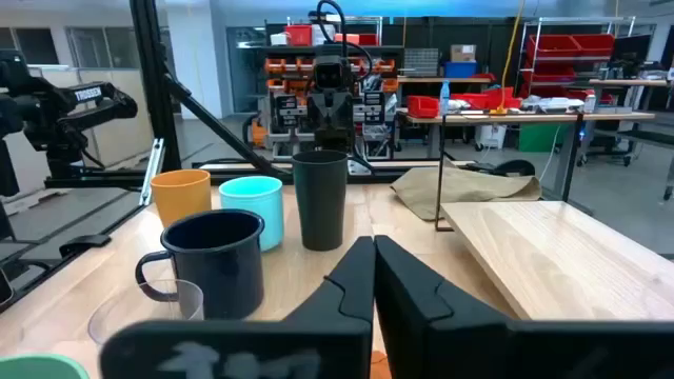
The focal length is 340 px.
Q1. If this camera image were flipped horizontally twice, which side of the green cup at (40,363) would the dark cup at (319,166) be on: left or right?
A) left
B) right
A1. B

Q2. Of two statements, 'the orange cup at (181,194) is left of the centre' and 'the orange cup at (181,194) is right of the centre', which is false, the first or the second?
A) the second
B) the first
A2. A

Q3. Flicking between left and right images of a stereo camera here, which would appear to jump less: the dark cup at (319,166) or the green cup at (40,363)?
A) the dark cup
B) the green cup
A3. A

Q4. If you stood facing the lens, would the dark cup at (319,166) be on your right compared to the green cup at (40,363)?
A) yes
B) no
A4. B

